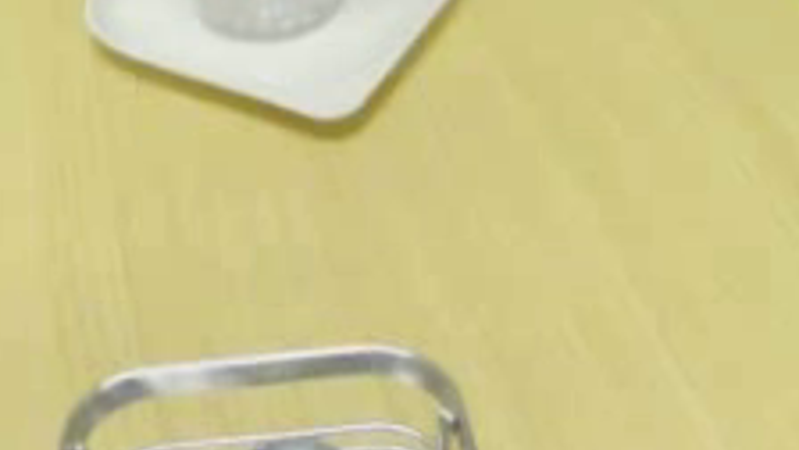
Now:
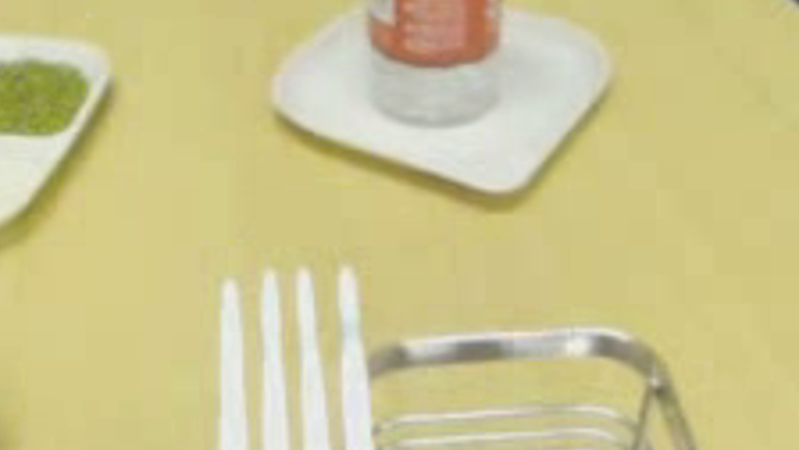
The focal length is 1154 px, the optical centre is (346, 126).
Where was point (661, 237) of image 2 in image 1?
[519, 160]
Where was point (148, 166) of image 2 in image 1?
out of view
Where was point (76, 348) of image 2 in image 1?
out of view
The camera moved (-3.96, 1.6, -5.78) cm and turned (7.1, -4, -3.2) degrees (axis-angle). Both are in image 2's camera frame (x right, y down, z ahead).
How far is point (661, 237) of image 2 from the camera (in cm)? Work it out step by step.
In image 1: (519, 160)
Lens distortion: too large to triangulate
Depth ≈ 43.2 cm
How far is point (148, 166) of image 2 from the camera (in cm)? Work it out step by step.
In image 1: out of view, so can't triangulate
Depth ≈ 49.8 cm
